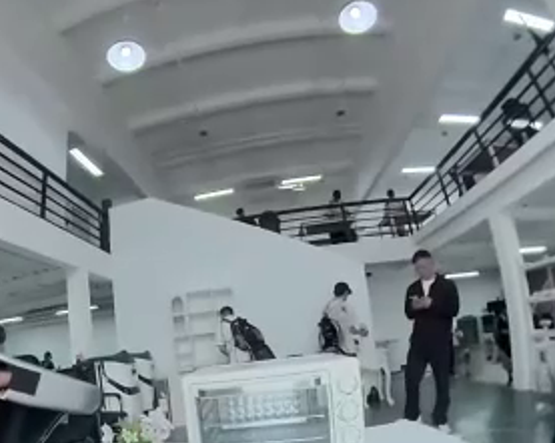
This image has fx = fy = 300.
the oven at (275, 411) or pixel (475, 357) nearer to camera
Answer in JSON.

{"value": "oven at (275, 411)"}

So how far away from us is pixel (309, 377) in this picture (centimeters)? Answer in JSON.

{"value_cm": 61.3}

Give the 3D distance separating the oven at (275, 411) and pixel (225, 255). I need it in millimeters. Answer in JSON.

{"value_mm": 3719}

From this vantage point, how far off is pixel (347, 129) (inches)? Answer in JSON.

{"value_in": 309.2}

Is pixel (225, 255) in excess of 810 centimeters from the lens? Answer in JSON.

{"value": false}

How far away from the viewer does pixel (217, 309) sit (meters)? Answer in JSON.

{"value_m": 4.043}

